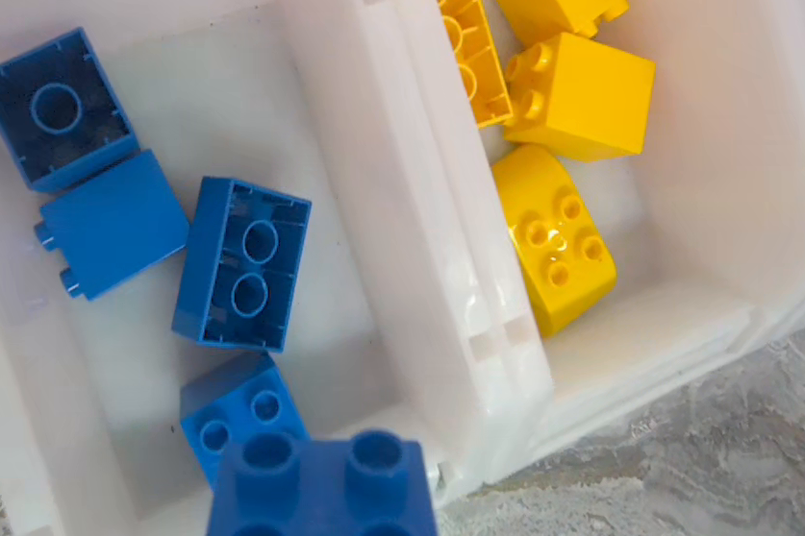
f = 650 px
Would you be wrong to say the blue lego at <246, 242> is in neither the centre nor the left of the picture?
yes
Measuring x from the photo's centre, increasing to the right, is the yellow brick at <566, 262>'s horizontal error positive or negative?
positive
Dragging the mouse pointer from the yellow brick at <566, 262> to the blue lego at <246, 242> in this image, which way would it move, right or left?
left
